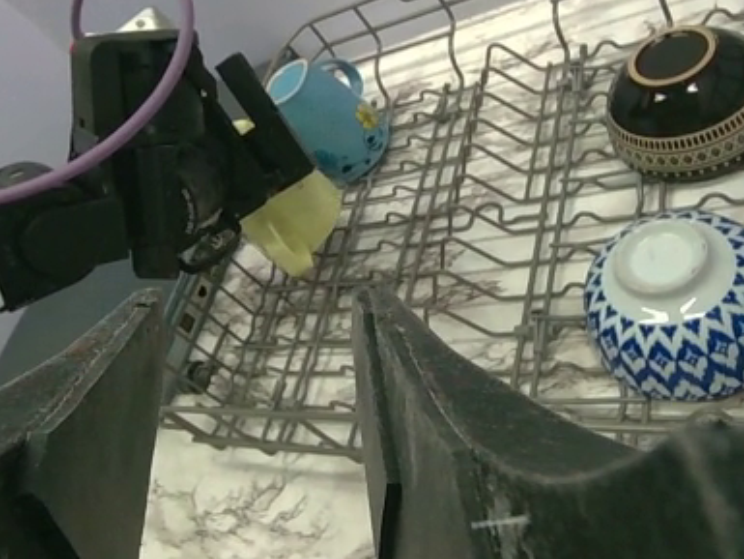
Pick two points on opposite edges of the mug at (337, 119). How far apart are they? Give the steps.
Physical size ~ 11.8 cm
Edges: (298, 60), (370, 168)
Size in the image = sqrt((370 - 298)**2 + (168 - 60)**2) = 130 px
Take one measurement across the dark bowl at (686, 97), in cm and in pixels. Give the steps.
Physical size ~ 10.1 cm
Edges: (687, 26), (687, 180)
Size in the image = 180 - 26 = 154 px
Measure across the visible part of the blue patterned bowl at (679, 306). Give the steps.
Physical size ~ 10.4 cm
Edges: (679, 211), (679, 399)
Size in the image = 399 - 211 = 188 px
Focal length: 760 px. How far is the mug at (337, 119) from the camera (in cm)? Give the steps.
Distance from the camera = focal length * physical size / size in the image = 760 * 11.8 / 130 = 69.0 cm
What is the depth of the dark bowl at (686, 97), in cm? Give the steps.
Distance from the camera = focal length * physical size / size in the image = 760 * 10.1 / 154 = 49.8 cm
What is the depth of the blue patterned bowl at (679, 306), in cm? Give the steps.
Distance from the camera = focal length * physical size / size in the image = 760 * 10.4 / 188 = 42.0 cm
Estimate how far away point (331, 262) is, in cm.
68.2
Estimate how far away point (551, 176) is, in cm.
58.0
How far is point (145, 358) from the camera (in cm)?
13.1
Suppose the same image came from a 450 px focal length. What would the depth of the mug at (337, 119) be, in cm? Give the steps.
Distance from the camera = focal length * physical size / size in the image = 450 * 11.8 / 130 = 40.8 cm
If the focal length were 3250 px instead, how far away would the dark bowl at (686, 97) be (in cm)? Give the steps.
Distance from the camera = focal length * physical size / size in the image = 3250 * 10.1 / 154 = 213.1 cm
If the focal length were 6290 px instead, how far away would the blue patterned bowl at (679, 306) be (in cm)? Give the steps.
Distance from the camera = focal length * physical size / size in the image = 6290 * 10.4 / 188 = 348.0 cm
